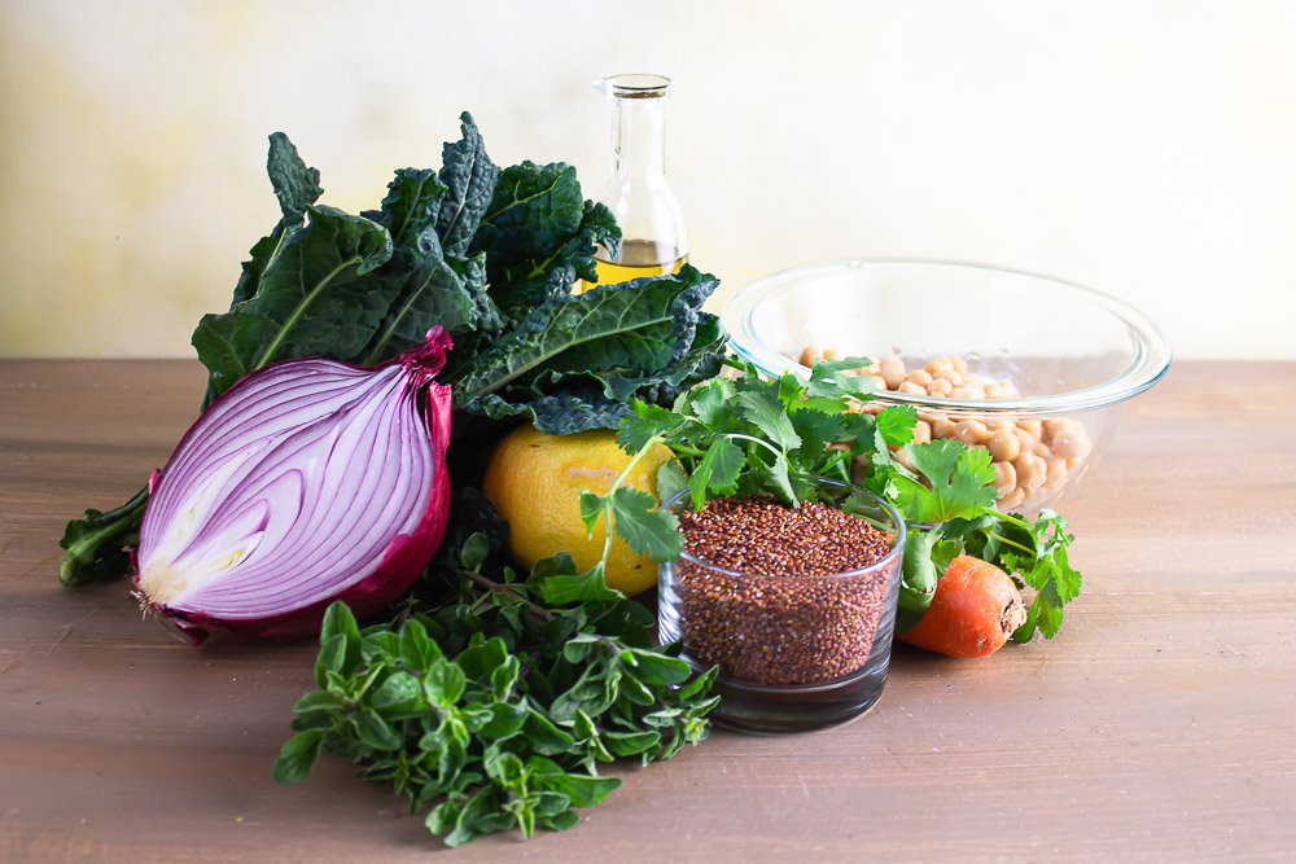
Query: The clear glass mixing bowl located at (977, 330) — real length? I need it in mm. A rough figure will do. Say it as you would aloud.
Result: One hundred eighty-five millimetres.
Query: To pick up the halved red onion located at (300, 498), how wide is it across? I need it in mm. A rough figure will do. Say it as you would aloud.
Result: Ninety-one millimetres.
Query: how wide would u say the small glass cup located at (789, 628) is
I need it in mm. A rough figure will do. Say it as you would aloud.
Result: Seventy-two millimetres.
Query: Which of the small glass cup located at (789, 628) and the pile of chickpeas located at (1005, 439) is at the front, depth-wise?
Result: The small glass cup.
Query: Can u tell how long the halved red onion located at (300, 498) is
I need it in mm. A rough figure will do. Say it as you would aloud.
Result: One hundred twenty-eight millimetres.
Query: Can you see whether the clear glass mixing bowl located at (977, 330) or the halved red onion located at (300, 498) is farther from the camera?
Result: The clear glass mixing bowl.
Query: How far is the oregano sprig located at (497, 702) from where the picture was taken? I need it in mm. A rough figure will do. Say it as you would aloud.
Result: Five hundred thirty-six millimetres.
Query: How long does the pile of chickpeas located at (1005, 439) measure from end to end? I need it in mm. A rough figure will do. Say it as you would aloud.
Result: One hundred thirteen millimetres.
